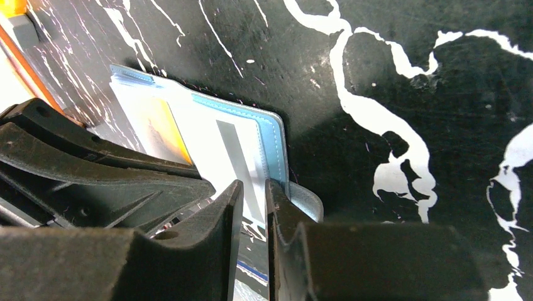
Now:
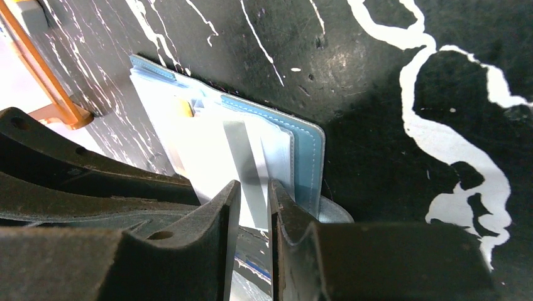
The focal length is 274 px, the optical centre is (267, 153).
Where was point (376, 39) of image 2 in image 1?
[307, 27]
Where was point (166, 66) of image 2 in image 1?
[145, 70]
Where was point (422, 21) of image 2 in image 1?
[337, 8]
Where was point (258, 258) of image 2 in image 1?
[246, 256]
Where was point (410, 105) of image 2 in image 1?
[342, 83]
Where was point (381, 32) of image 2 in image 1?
[309, 20]
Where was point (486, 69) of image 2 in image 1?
[390, 45]
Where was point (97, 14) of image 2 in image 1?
[82, 25]
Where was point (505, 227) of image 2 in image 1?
[432, 189]
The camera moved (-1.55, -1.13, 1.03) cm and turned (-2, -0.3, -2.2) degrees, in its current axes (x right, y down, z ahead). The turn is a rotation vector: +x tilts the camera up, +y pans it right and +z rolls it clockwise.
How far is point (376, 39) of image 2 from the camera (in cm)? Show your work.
Match in image 1: (307, 27)
Lens distortion: small
With the camera's turn undone = (307, 27) rotated by (2, 0.3, 2.2) degrees = (314, 17)
Parallax in x = 314 − 376 = -62 px
Pixels from centre = 314 − 267 = 47 px
Depth = (focal length × move right − pixels from centre × move ahead) ÷ parallax = (274 × (-1.55) − 47 × 1.03) ÷ (-62) = (-424.7 − 48.41) ÷ (-62) = -473.11 ÷ (-62) = 7.6 cm
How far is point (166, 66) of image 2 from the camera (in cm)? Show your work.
Match in image 1: (145, 70)
Lens distortion: small
With the camera's turn undone = (145, 70) rotated by (2, 0.3, 2.2) degrees = (149, 55)
Parallax in x = 149 − 166 = -17 px
Pixels from centre = 149 − 267 = -118 px
Depth = (focal length × move right − pixels from centre × move ahead) ÷ parallax = (274 × (-1.55) − (-118) × 1.03) ÷ (-17) = (-424.7 − (-121.54)) ÷ (-17) = -303.16 ÷ (-17) = 17.8 cm
